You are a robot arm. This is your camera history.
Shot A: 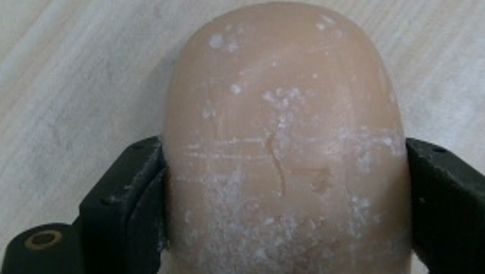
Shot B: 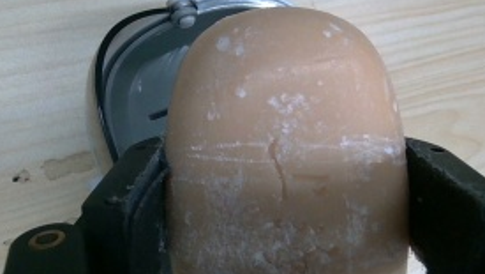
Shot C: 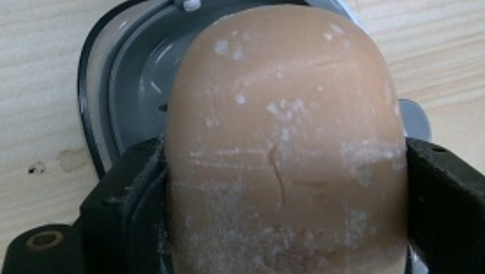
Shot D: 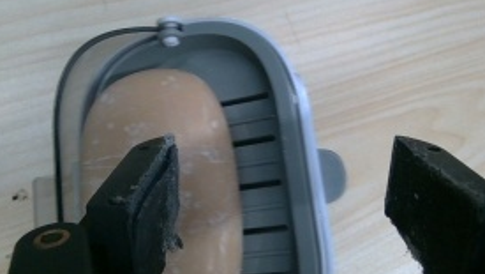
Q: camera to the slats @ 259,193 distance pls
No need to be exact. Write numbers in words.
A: one hundred thirty-nine millimetres
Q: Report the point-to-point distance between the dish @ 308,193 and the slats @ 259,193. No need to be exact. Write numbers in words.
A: nineteen millimetres
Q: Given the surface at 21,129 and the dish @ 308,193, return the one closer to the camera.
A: the dish @ 308,193
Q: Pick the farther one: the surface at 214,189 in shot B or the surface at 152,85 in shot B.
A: the surface at 152,85 in shot B
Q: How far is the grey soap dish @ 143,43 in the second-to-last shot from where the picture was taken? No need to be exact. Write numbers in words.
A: one hundred thirty-four millimetres
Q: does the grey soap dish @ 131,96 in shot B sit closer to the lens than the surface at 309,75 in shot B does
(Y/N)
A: N
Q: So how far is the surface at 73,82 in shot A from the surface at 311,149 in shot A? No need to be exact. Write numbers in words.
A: seventy-nine millimetres
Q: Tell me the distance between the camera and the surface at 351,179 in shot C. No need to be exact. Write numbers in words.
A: eighty millimetres
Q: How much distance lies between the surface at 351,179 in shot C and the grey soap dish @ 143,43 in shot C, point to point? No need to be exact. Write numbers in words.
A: eighty-nine millimetres
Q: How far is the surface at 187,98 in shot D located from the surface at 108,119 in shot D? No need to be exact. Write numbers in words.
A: twenty-nine millimetres
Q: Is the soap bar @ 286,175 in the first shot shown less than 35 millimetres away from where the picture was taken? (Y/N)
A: N
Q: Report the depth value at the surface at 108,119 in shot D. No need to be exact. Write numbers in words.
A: one hundred thirty-five millimetres
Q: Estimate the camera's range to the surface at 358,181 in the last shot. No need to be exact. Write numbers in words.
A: two hundred two millimetres
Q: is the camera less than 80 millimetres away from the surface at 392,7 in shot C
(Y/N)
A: N
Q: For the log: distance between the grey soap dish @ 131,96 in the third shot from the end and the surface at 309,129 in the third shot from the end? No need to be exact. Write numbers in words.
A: eighty millimetres
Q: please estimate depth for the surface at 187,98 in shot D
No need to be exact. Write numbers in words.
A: one hundred thirty-five millimetres
